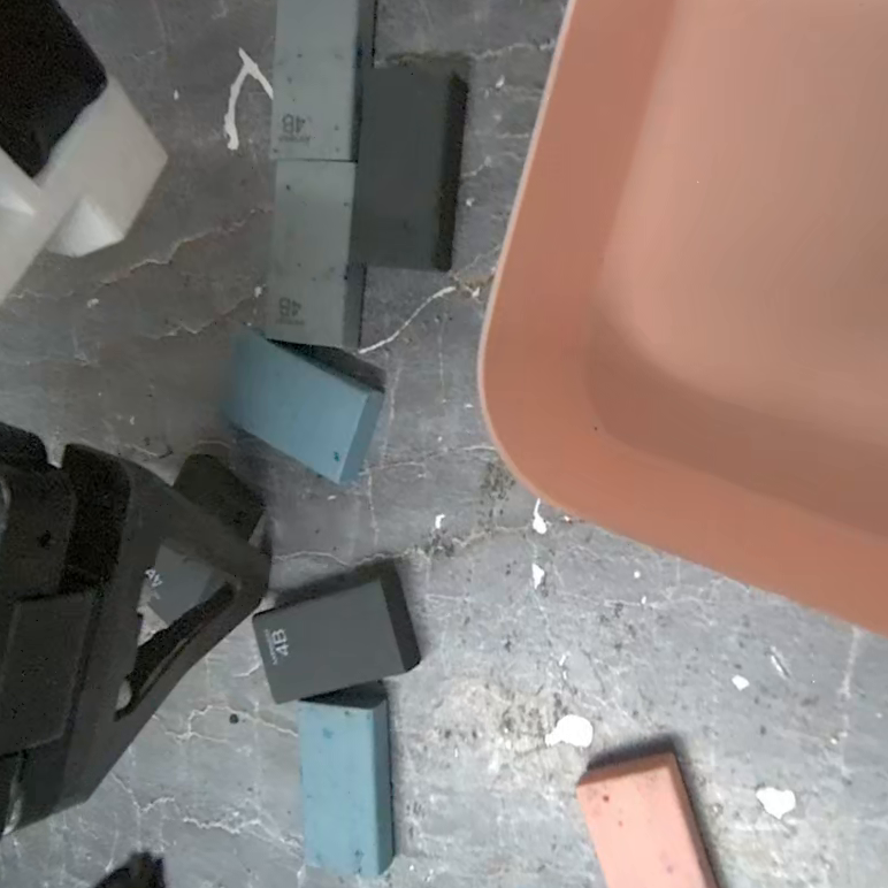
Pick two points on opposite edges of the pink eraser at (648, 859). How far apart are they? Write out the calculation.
Real size ≈ 2.8 cm
Edges: (603, 874), (710, 840)
Size in the image = √((710 - 603)² + (874 - 840)²) = 112 px
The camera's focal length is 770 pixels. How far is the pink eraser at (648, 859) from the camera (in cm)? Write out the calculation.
Distance from the camera = focal length · real size / size in the image = 770 · 2.8 / 112 = 19.2 cm
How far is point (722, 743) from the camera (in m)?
0.19
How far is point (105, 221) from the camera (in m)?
0.15
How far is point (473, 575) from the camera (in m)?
0.21
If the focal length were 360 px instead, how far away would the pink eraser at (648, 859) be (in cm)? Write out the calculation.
Distance from the camera = focal length · real size / size in the image = 360 · 2.8 / 112 = 9.0 cm
